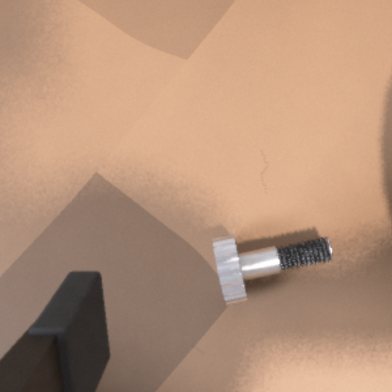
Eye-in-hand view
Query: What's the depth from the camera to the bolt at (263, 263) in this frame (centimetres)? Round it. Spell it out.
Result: Twenty centimetres
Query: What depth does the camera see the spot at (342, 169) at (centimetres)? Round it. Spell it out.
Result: Twenty-one centimetres
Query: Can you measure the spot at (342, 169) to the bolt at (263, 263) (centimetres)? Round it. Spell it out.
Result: Four centimetres
